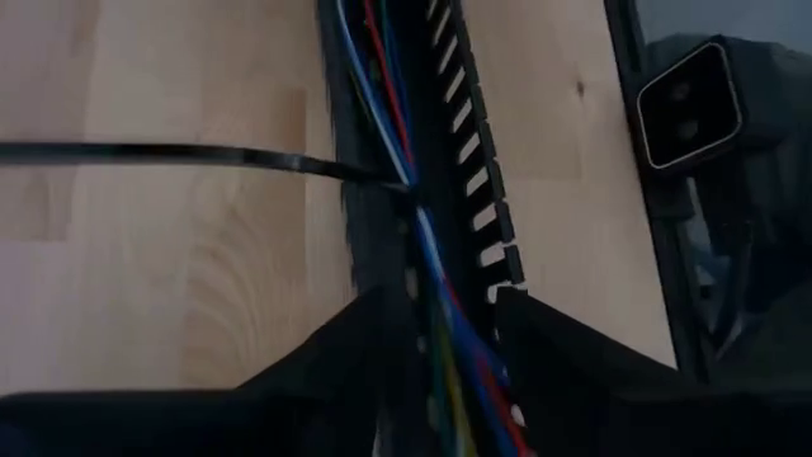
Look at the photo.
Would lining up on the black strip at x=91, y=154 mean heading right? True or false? false
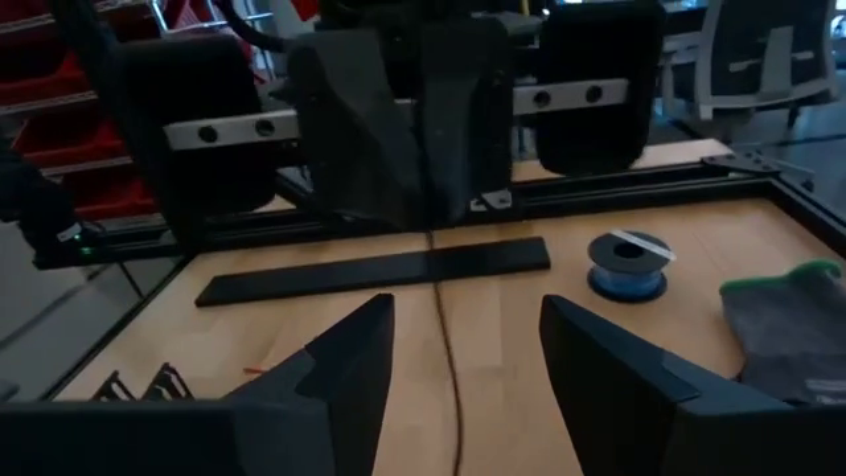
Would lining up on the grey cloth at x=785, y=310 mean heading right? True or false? true
